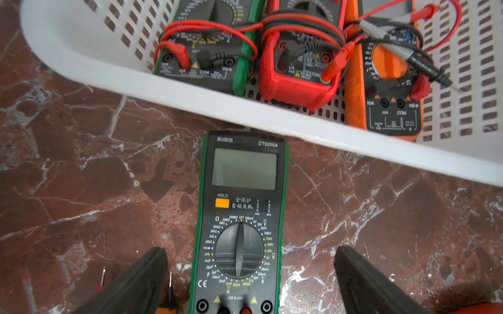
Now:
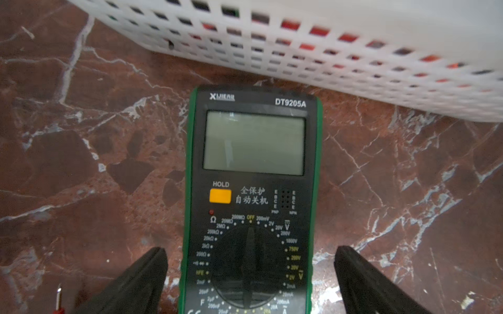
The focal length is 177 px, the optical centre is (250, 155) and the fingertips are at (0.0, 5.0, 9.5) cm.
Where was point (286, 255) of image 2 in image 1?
[264, 243]
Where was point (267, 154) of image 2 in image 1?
[253, 176]
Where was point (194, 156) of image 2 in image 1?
[206, 176]
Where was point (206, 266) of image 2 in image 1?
[211, 250]
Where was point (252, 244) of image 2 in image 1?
[242, 235]
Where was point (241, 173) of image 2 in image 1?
[236, 188]
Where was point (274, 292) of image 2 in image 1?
[255, 267]
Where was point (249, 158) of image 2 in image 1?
[241, 178]
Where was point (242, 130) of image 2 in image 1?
[237, 160]
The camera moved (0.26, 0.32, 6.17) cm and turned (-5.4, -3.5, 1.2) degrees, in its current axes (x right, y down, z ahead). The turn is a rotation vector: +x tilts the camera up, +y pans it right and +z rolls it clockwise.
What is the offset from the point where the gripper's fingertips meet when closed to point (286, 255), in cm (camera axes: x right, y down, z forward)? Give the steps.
Same point in image 1: (264, 243)
Lens distortion: small, but non-square pixels can throw off triangulation
Depth ≈ 10.5 cm
Right of the camera ≈ 2.2 cm
Down from the camera ≈ 5.6 cm
From the fingertips = (right, down, depth) - fingertips = (2.2, 5.6, 10.5) - (0.0, 5.0, 9.5) = (2.2, 0.6, 1.0) cm
Would closing now pinch that exact spot? maybe
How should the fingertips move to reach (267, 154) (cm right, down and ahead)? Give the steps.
Same point in image 1: (253, 176)
Lens distortion: small
With the camera's turn undone = (253, 176) rotated by (5.4, 3.5, -1.2) degrees = (264, 159)
Disparity in y = 159 - 154 = 5 px, too small to triangulate
Depth ≈ 11.0 cm
Right of the camera = (x - centre x) × depth / focal length = (267 - 250) × 11.0 / 177 = 1.1 cm
Down from the camera = (y - centre y) × depth / focal length = (154 - 155) × 11.0 / 177 = -0.1 cm
From the fingertips = (right, down, depth) - fingertips = (1.1, -0.1, 11.0) - (0.0, 5.0, 9.5) = (1.1, -5.1, 1.5) cm
Would closing now pinch that exact spot? no
